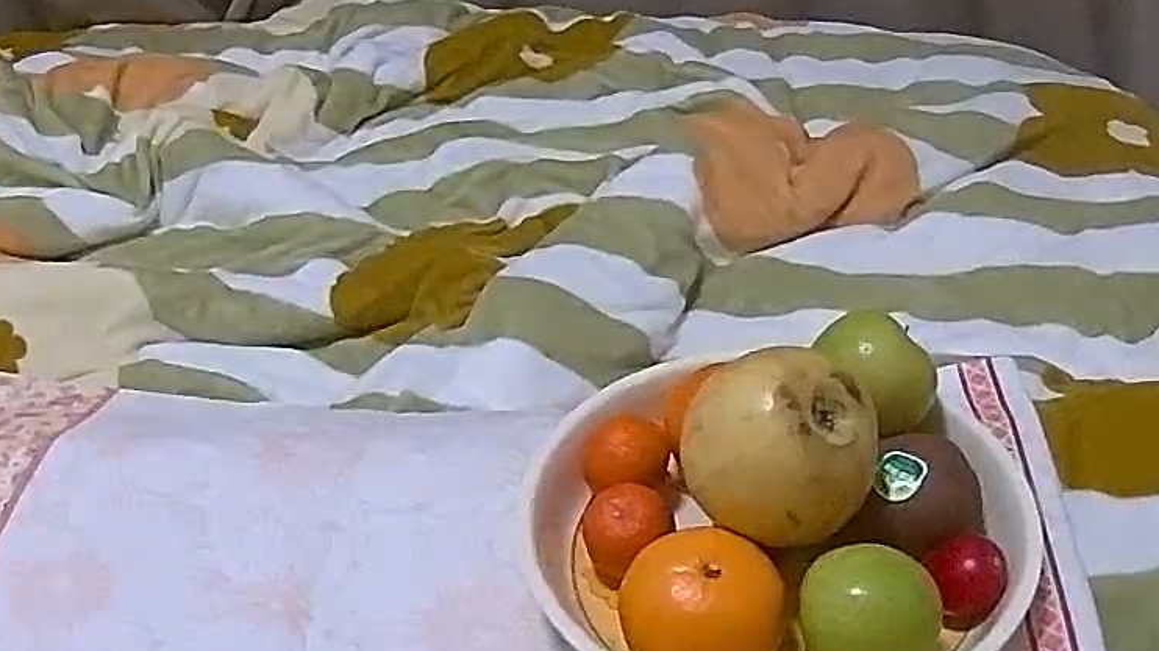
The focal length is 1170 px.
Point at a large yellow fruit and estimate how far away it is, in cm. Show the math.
Position in the image: (778, 448)
Edges: (677, 453), (880, 445)
Size in pixels = sqrt((880 - 677)**2 + (453 - 445)**2) = 203 px
Physical size ~ 7.1 cm
Distance = focal length * physical size / size in pixels = 1170 * 7.1 / 203 = 40.9 cm
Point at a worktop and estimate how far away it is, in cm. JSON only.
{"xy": [286, 581], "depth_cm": 45.7}
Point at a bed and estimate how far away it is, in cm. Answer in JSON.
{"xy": [349, 222], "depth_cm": 98.7}
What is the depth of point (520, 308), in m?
0.836
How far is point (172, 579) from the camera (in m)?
0.458
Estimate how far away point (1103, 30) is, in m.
1.465
